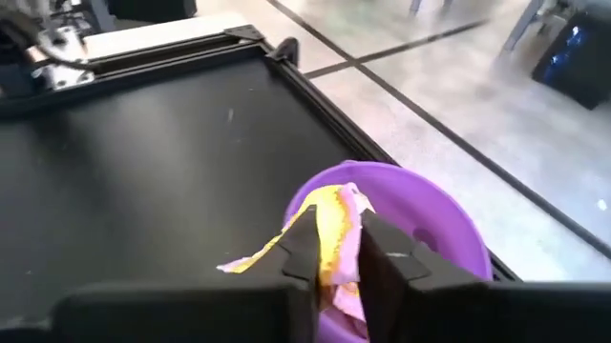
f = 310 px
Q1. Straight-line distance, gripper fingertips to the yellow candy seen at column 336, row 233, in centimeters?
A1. 2.1

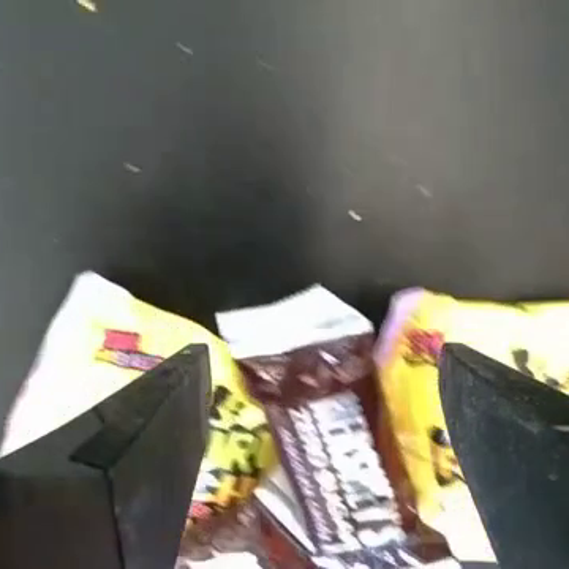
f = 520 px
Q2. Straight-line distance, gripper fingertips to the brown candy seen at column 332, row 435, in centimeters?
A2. 2.0

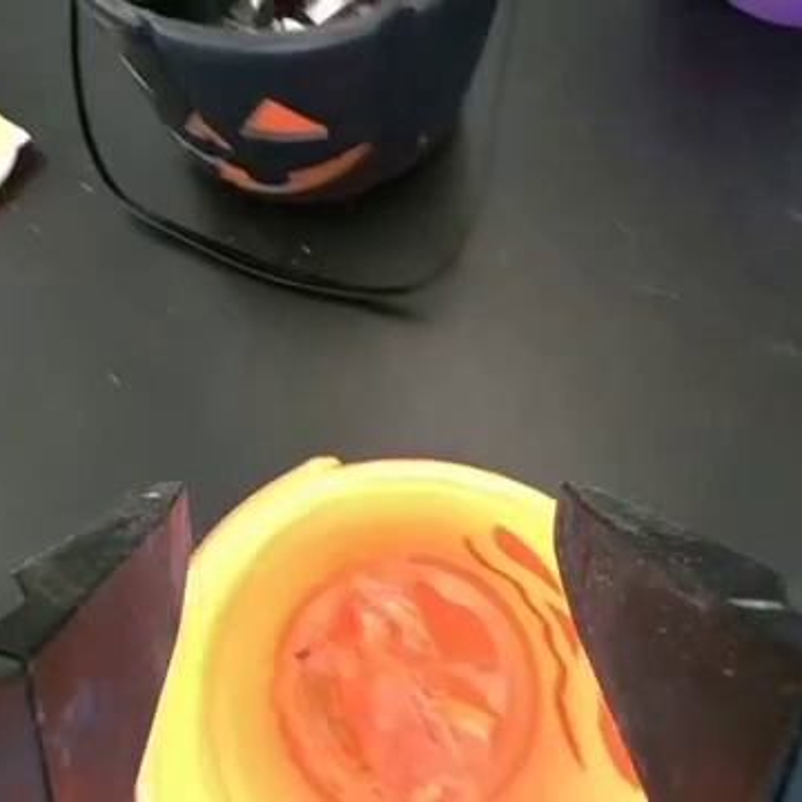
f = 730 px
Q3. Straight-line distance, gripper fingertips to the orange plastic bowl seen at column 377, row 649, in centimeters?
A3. 19.9

